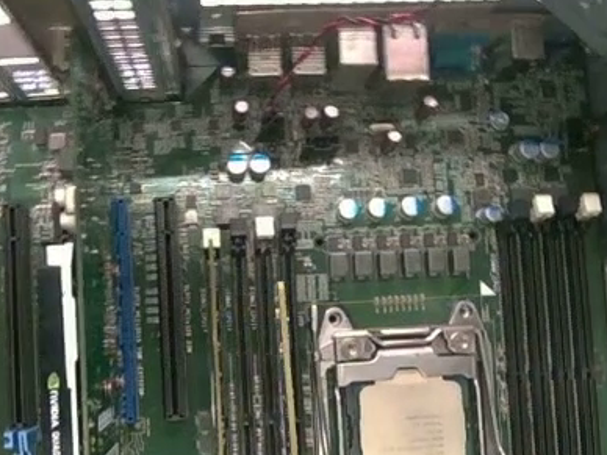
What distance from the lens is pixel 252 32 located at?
0.251m

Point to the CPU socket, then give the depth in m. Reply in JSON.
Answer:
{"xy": [409, 429], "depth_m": 0.249}

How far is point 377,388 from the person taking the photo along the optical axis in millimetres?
250

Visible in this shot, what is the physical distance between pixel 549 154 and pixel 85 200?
19.2 centimetres

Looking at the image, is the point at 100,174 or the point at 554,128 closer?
the point at 100,174

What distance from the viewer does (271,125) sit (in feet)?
0.877

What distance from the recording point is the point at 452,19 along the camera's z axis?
0.257m

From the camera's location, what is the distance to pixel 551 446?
0.851 feet

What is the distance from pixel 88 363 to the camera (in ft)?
0.596

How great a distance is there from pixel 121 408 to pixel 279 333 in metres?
0.070

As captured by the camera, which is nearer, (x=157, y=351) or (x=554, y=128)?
(x=157, y=351)

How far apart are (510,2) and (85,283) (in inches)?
7.44

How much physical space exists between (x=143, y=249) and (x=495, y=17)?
0.554 ft

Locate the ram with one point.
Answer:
(288,422)

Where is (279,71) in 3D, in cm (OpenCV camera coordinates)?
(-1.0, -6.3, 25.8)

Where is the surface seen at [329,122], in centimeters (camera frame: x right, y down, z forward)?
(1.0, -4.3, 26.7)

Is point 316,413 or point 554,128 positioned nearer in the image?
point 316,413

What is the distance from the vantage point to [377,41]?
0.826ft

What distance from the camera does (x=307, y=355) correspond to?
25.5 centimetres
